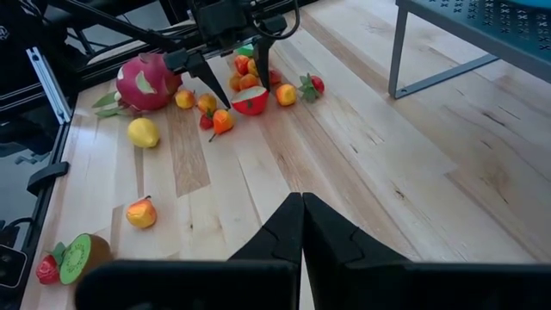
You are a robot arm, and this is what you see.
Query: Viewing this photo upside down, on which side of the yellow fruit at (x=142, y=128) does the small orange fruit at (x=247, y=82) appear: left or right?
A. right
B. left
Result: B
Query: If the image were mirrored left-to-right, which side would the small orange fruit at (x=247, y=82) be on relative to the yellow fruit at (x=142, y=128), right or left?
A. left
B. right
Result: A
